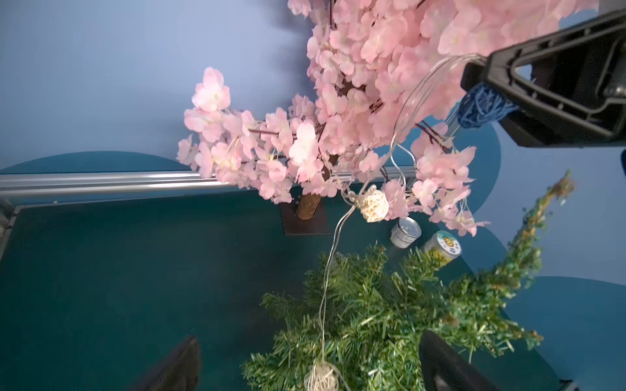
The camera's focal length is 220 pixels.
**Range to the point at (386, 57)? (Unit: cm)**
I'd estimate 29.7 cm.

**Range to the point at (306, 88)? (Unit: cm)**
I'd estimate 49.7 cm.

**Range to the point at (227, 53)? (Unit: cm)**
I'd estimate 39.9 cm.

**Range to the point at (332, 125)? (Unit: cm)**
I'd estimate 31.6 cm.

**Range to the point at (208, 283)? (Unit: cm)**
I'd estimate 45.9 cm.

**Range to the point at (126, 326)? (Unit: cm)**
I'd estimate 38.0 cm.

